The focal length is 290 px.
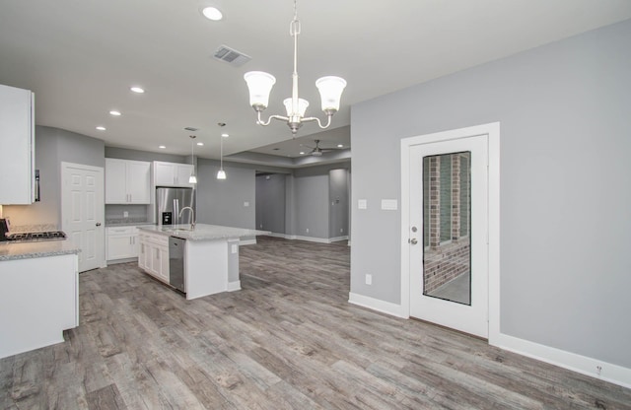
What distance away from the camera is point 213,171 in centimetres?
863

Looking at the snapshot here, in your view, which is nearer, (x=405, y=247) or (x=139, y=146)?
(x=405, y=247)

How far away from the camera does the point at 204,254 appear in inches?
168

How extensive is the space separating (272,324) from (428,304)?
1.75m

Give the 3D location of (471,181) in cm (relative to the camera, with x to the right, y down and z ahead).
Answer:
(157, -23, 292)

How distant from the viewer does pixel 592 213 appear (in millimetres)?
2297

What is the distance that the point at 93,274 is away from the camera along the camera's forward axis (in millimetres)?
5520

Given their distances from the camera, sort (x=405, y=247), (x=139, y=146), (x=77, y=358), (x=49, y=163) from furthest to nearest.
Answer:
(x=139, y=146) → (x=49, y=163) → (x=405, y=247) → (x=77, y=358)

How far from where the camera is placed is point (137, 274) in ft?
18.1

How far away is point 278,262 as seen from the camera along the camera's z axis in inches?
261

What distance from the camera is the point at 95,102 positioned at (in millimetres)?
3826

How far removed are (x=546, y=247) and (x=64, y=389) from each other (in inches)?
156

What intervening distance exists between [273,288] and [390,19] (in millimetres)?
3888

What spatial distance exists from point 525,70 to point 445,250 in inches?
72.9

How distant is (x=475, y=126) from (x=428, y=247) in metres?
1.35

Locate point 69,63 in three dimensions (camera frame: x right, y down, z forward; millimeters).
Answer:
(-2359, -1357, 2787)

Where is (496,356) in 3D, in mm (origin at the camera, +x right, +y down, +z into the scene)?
(1590, 1330, 2555)

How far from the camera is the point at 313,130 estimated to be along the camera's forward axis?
509cm

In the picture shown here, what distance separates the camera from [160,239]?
193 inches

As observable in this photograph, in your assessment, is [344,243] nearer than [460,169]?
No

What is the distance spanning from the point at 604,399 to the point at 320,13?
3.32 meters

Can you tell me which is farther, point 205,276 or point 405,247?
point 205,276

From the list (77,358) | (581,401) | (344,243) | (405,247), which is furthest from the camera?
(344,243)
